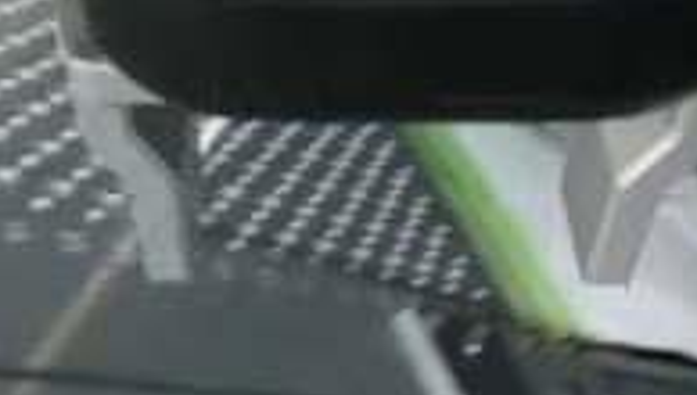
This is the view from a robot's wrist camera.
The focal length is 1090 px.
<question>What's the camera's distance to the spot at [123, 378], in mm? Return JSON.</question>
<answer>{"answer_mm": 308}</answer>
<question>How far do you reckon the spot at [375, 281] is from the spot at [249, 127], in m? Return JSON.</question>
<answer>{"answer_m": 0.090}</answer>
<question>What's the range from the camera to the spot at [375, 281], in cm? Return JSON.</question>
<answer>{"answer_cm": 43.8}</answer>
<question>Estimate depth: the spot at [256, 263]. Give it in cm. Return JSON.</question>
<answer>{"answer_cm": 39.5}</answer>
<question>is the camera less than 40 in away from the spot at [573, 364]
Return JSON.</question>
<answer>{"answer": true}</answer>
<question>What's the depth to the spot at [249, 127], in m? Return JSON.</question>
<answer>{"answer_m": 0.471}</answer>
